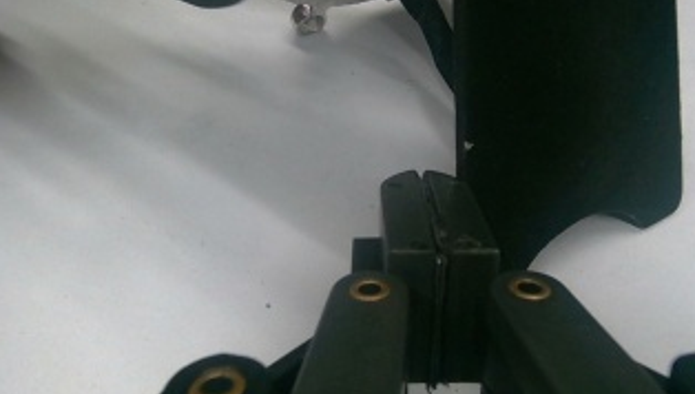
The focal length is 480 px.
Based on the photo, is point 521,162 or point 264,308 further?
point 264,308

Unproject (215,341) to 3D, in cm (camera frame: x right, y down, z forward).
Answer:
(-3.0, 3.3, 11.4)

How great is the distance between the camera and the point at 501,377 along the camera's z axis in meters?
0.07

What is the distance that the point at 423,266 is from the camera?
2.72 inches

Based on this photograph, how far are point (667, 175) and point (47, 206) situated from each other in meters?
0.17

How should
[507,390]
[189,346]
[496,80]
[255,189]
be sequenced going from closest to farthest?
[507,390]
[496,80]
[189,346]
[255,189]

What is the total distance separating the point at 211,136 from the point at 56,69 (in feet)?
0.22

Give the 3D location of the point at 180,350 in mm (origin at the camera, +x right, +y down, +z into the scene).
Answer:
(-38, 35, 113)

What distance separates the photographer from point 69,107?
0.16m

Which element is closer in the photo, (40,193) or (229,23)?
(40,193)

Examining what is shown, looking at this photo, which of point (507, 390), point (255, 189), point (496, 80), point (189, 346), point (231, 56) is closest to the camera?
point (507, 390)

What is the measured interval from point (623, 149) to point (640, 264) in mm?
35

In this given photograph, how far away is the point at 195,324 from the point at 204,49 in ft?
0.32

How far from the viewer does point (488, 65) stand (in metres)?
0.09

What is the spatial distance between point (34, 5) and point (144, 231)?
0.12 meters

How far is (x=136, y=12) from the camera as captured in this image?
18.2cm

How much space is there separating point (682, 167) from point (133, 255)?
0.15 metres

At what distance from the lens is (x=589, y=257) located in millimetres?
119

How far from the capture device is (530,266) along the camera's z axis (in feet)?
0.36

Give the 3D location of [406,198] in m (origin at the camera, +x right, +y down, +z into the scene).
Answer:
(0.010, 0.000, 0.084)

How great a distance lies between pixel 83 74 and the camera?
0.542ft

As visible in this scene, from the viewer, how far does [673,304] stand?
0.364ft

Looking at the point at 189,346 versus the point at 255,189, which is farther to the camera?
the point at 255,189
